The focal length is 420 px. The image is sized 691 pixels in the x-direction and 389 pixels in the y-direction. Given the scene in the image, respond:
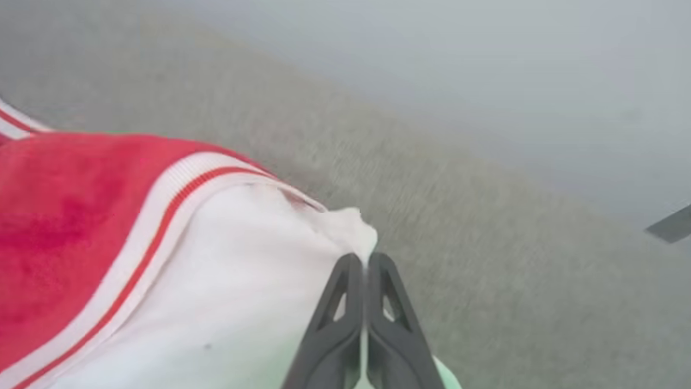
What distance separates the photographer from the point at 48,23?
0.26 meters

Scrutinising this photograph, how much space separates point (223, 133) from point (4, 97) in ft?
0.40

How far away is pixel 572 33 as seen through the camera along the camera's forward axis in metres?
0.29

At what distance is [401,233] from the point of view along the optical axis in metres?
0.23

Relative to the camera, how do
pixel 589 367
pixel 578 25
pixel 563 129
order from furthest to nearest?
pixel 563 129 → pixel 578 25 → pixel 589 367

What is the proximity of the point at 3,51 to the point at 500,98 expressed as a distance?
0.35 m

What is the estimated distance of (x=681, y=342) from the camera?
0.747 ft

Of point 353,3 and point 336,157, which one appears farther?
point 353,3

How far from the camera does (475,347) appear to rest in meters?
0.21

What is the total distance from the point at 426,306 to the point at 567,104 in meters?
0.23

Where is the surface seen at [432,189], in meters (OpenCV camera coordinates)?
(0.051, -0.003, 0.247)

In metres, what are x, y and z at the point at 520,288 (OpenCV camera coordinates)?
(0.095, 0.051, 0.226)

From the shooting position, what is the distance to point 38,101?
0.23 metres

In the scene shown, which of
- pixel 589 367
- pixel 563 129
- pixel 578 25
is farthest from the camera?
pixel 563 129

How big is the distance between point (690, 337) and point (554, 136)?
195 mm

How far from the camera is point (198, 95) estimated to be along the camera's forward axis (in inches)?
9.97

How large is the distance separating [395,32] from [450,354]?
0.846 ft

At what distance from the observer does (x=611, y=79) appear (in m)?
0.30

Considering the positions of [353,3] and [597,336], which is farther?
[353,3]

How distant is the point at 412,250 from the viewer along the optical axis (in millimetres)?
225

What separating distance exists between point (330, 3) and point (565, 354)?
0.31 metres

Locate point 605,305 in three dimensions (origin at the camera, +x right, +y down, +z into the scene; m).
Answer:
(0.145, 0.062, 0.230)

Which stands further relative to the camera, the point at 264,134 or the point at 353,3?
the point at 353,3
